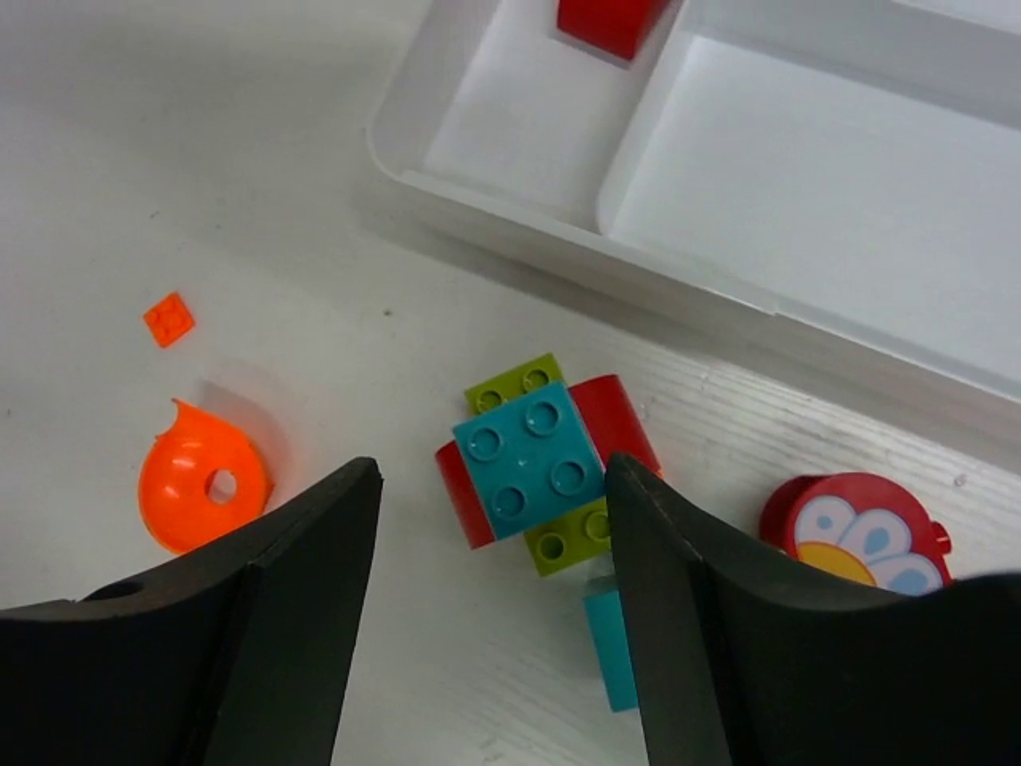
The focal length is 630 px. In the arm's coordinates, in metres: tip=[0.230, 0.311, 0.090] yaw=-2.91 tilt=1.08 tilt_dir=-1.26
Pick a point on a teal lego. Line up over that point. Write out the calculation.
Teal lego: at (532, 458)
Where the gripper would land: (500, 471)
Offset right in the picture ≈ 0.008 m
Offset up in the picture ≈ 0.003 m
Picture right, in the arm's axes = (cos(yaw), sin(yaw)) = (cos(-2.91), sin(-2.91)) = (-0.973, -0.230)
Picture up, in the arm's axes = (-sin(yaw), cos(yaw)) = (0.230, -0.973)
Move = offset right * picture right + offset up * picture up = 0.008 * (-0.973, -0.230) + 0.003 * (0.230, -0.973) = (-0.007, -0.005) m
Target = tip + move = (0.230, 0.311) + (-0.007, -0.005) = (0.223, 0.306) m
Distance to move = sqrt((-0.007)^2 + (-0.005)^2) = 0.009 m
Lined up already (within 0.02 m)? 0.009 < 0.02, so yes
